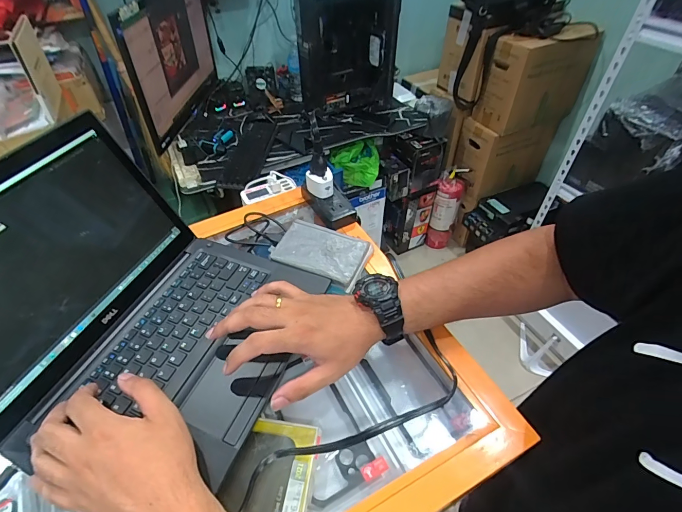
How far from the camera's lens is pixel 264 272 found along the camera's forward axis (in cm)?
46.6

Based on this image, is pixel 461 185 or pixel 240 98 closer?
pixel 240 98

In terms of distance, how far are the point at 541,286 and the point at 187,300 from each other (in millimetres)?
399

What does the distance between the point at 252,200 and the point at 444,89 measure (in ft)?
5.239

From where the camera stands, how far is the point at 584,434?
0.274 m

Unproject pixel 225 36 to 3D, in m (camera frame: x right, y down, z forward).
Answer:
(-0.474, -0.895, 1.467)

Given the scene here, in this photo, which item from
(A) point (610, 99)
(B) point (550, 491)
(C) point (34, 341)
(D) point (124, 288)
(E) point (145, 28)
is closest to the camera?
(B) point (550, 491)

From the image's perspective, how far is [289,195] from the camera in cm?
59.3

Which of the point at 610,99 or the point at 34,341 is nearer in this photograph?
the point at 34,341

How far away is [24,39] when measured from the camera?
2.897ft

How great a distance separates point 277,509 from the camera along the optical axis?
33.1cm

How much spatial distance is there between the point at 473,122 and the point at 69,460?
72.96 inches

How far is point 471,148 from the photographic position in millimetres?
1741

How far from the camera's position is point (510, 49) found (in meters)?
1.413

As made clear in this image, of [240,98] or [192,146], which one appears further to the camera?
[240,98]

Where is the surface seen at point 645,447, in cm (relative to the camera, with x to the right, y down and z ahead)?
(18.7, 11.8, 23.1)

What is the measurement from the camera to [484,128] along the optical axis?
1662mm

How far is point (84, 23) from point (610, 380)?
5.420ft

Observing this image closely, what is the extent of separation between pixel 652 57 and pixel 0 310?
1576 millimetres

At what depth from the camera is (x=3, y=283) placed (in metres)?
0.338

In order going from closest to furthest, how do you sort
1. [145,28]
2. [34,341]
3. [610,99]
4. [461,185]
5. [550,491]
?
[550,491]
[34,341]
[145,28]
[610,99]
[461,185]

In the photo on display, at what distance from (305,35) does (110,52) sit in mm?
704

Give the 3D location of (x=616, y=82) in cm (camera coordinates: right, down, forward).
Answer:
(77.7, -49.1, 105.5)
